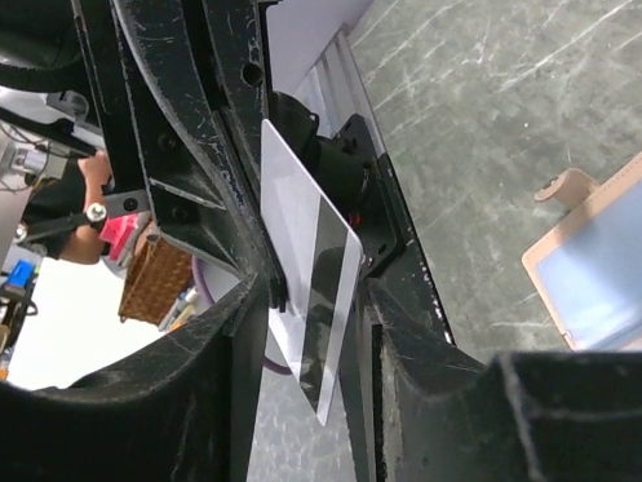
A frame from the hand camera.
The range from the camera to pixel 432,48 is 18.7 inches.
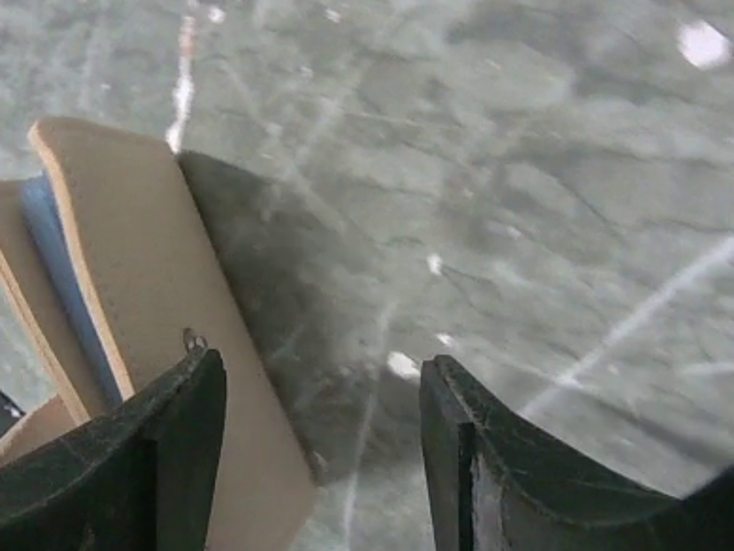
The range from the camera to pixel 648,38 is 4.9 inches.
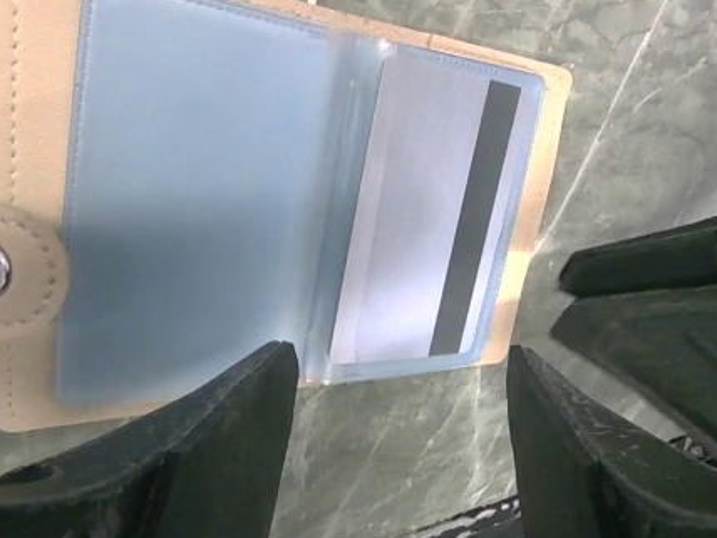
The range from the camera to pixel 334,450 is 8.5 inches.
